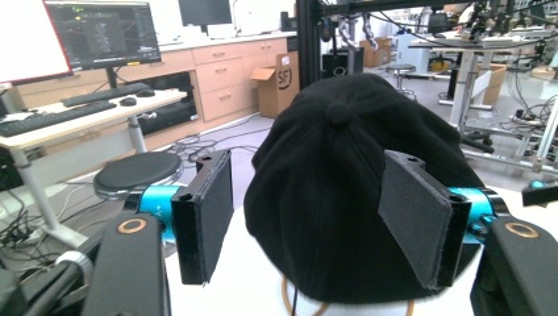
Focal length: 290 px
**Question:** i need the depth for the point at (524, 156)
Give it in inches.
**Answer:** 72.8in

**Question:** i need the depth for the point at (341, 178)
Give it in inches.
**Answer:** 8.4in

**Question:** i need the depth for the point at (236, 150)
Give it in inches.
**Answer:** 94.5in

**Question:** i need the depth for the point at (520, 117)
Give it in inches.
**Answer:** 96.5in

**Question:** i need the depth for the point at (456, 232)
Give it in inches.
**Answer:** 2.7in

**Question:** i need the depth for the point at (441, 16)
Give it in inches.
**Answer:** 170.2in

